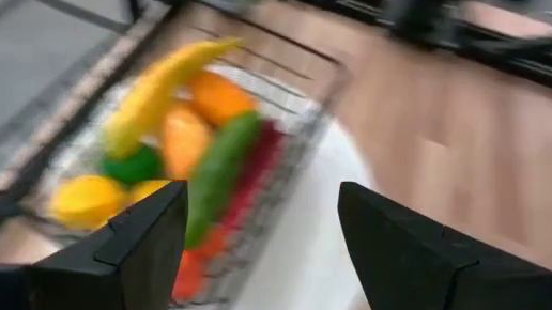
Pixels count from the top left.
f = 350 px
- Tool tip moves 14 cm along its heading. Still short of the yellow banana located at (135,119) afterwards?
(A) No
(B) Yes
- (B) Yes
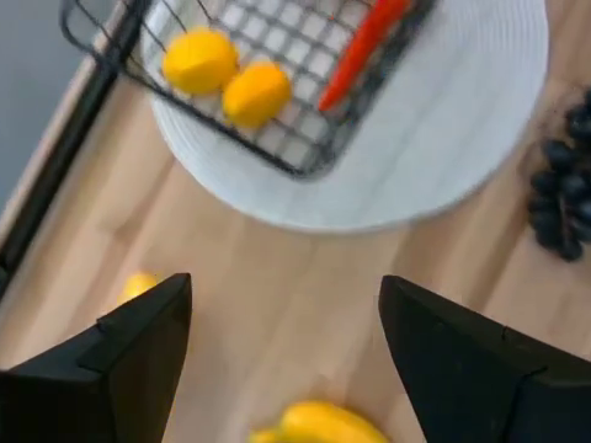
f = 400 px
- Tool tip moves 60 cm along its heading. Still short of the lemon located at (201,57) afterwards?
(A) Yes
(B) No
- (B) No
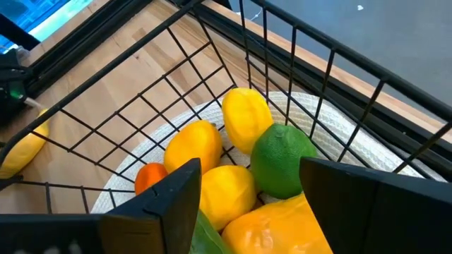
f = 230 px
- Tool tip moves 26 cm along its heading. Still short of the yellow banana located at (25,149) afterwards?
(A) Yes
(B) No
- (B) No
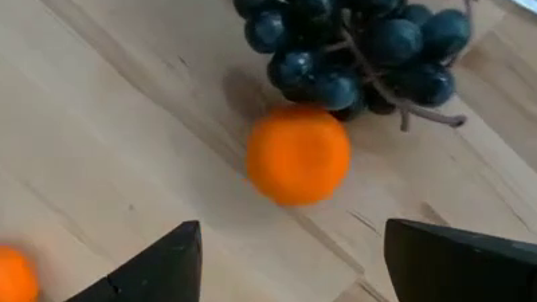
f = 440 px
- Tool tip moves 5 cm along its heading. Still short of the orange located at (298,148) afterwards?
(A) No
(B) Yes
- (B) Yes
